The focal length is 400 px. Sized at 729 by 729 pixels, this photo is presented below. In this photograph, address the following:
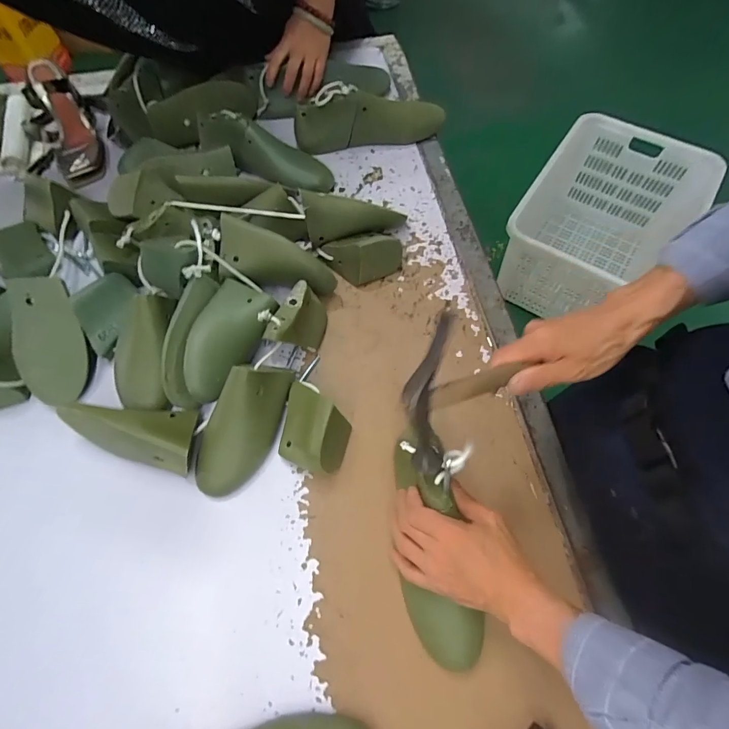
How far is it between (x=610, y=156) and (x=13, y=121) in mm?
1670

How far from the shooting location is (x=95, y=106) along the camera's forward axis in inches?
29.90

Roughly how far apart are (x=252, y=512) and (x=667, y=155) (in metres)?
1.663

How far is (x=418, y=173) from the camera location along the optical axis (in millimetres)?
704

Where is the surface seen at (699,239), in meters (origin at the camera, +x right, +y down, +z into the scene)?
(0.283, -0.106, 0.341)

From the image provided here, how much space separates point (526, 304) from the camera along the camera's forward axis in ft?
4.649

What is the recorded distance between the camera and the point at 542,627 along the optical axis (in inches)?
13.06

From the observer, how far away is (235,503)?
476 mm

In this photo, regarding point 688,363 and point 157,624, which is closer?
point 688,363

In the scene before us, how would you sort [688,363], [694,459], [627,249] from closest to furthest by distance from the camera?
[694,459] → [688,363] → [627,249]

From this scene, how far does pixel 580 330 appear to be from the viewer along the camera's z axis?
35.6 cm

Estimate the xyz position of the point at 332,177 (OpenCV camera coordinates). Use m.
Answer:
(-0.055, -0.321, 0.694)

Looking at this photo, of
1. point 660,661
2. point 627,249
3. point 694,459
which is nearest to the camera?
point 660,661

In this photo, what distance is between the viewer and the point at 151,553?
450mm

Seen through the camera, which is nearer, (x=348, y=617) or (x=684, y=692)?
(x=684, y=692)

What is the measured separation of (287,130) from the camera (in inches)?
30.21

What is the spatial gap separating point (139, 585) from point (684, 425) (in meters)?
0.545

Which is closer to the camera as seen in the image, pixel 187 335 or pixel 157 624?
pixel 157 624

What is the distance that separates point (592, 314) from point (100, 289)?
60.0cm

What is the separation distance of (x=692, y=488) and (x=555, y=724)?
0.888 ft

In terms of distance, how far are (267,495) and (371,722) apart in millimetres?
246

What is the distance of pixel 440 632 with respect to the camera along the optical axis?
0.399m

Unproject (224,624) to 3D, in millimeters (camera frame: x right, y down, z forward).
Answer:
(-149, 276, 428)
